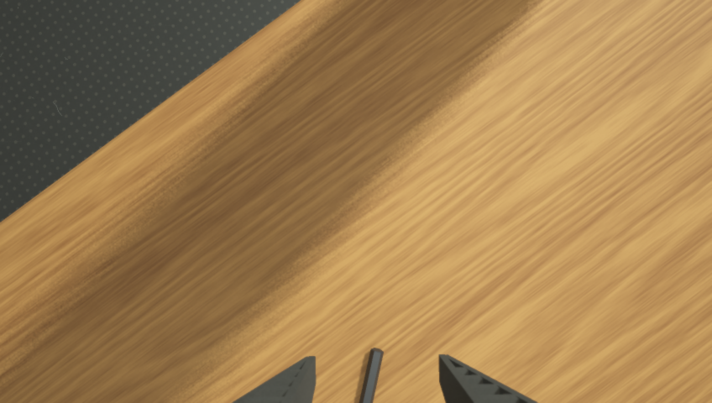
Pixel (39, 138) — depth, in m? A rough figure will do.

Pixel (39, 138) sits 0.82 m from the camera.

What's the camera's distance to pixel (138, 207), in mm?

The distance from the camera to pixel (138, 207) is 173 mm.

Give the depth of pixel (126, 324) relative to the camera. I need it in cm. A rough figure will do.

The estimated depth of pixel (126, 324) from the camera is 17 cm.

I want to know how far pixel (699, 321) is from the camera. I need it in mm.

From the lens, pixel (699, 321) is about 169 mm away.

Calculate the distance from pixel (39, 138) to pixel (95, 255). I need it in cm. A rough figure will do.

Straight-line distance, pixel (39, 138) to pixel (95, 255): 84 cm.

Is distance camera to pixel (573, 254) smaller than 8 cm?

no

